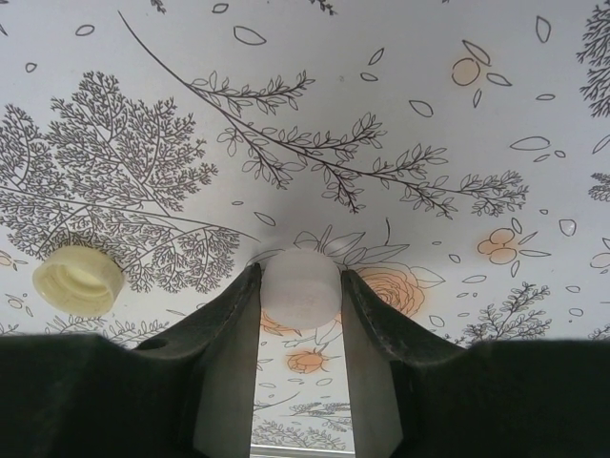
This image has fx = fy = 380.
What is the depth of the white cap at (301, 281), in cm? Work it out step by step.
Real span: about 3.1 cm
Opposite edges: (301, 249), (301, 329)
Span in the image = 329 - 249 = 80 px
Depth = focal length * real span / span in the image = 380 * 3.1 / 80 = 14.7 cm
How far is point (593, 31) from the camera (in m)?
0.09
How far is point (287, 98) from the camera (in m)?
0.11
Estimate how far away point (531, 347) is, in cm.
3.4
